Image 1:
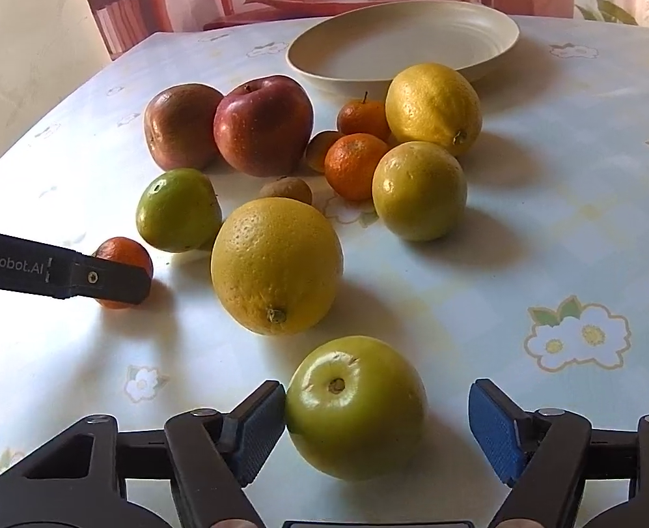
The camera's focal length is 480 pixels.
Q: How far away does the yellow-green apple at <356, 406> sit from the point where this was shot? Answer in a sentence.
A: The yellow-green apple at <356, 406> sits 12.1 cm from the camera.
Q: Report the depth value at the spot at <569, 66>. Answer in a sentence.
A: The spot at <569, 66> is at a depth of 34.0 cm.
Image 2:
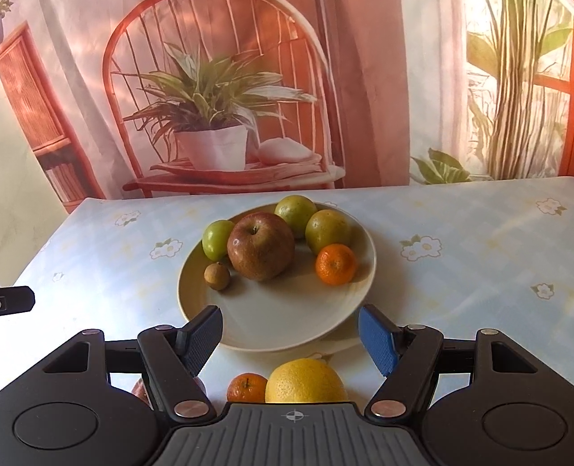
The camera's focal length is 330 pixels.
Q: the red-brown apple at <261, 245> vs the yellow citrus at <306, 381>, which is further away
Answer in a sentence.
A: Between the red-brown apple at <261, 245> and the yellow citrus at <306, 381>, the greater distance from the camera belongs to the red-brown apple.
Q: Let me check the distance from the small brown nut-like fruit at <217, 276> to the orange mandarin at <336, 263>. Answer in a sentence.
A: The 3D distance between the small brown nut-like fruit at <217, 276> and the orange mandarin at <336, 263> comes to 11.7 cm.
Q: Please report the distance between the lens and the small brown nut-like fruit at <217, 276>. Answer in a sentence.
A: Relative to the camera, the small brown nut-like fruit at <217, 276> sits at a depth of 32.4 cm.
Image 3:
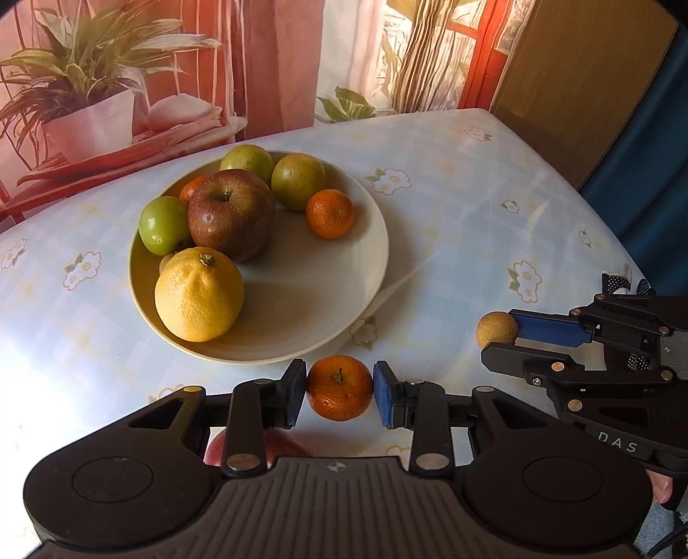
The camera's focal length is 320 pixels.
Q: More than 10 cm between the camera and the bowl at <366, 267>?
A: yep
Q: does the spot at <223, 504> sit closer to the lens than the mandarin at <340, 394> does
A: yep
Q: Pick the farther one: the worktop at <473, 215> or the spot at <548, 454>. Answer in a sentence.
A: When the worktop at <473, 215> and the spot at <548, 454> are compared by camera distance, the farther is the worktop at <473, 215>.
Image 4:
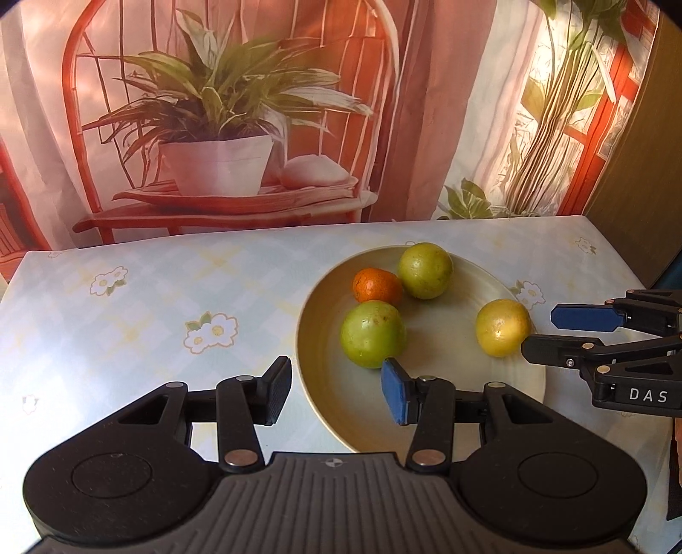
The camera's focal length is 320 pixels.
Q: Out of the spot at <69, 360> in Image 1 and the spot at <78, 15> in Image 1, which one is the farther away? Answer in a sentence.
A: Between the spot at <69, 360> in Image 1 and the spot at <78, 15> in Image 1, the object deeper in the scene is the spot at <78, 15> in Image 1.
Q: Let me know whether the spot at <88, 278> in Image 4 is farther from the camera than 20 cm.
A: yep
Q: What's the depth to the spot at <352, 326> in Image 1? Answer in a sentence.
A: Along the camera's viewing axis, the spot at <352, 326> in Image 1 is 21.1 cm out.
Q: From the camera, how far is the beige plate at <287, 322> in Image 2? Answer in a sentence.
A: From where the picture was taken, the beige plate at <287, 322> in Image 2 is about 28.9 cm away.
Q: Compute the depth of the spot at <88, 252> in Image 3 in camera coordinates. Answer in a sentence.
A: The camera is separated from the spot at <88, 252> in Image 3 by 23.0 cm.
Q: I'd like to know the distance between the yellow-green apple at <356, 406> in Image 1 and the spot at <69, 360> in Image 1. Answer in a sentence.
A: The yellow-green apple at <356, 406> in Image 1 and the spot at <69, 360> in Image 1 sit about 18.8 cm from each other.
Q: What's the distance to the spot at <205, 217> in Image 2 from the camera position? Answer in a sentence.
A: From where the picture was taken, the spot at <205, 217> in Image 2 is about 45.4 cm away.
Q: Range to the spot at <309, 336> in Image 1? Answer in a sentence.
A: Measured from the camera, the spot at <309, 336> in Image 1 is 21.2 cm away.
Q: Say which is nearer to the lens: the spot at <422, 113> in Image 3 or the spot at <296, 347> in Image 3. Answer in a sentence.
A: Of the spot at <422, 113> in Image 3 and the spot at <296, 347> in Image 3, nearest the camera position is the spot at <296, 347> in Image 3.
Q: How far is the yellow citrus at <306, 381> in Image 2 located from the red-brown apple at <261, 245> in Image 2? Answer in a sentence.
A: The yellow citrus at <306, 381> in Image 2 and the red-brown apple at <261, 245> in Image 2 sit about 13.5 cm from each other.
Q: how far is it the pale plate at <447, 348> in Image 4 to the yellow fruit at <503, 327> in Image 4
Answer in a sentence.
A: Going straight from the pale plate at <447, 348> in Image 4 to the yellow fruit at <503, 327> in Image 4 covers 4.9 cm.
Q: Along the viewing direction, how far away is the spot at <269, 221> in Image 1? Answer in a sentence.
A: The spot at <269, 221> in Image 1 appears at a camera distance of 19.2 cm.
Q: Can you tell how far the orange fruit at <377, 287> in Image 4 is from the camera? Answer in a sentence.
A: From where the picture was taken, the orange fruit at <377, 287> in Image 4 is about 23.6 cm away.
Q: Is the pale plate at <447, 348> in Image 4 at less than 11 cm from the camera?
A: nope
